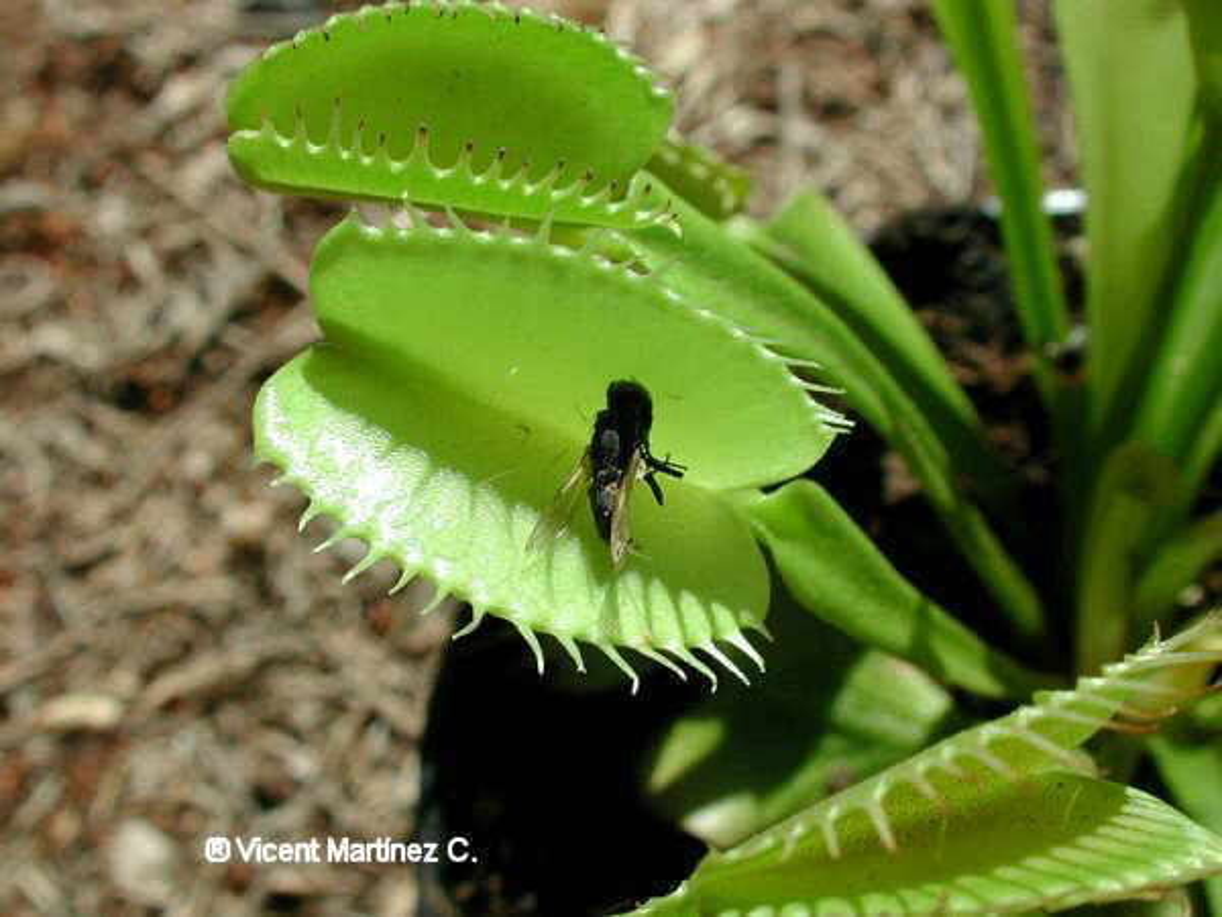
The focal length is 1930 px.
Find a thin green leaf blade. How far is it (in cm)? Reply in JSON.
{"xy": [844, 367], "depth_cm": 10.8}
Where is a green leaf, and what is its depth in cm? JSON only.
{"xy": [516, 420], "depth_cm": 9.4}
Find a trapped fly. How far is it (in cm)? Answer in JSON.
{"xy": [612, 471], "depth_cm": 8.9}
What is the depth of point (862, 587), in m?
0.100
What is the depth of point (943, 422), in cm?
12.2
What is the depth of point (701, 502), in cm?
9.7
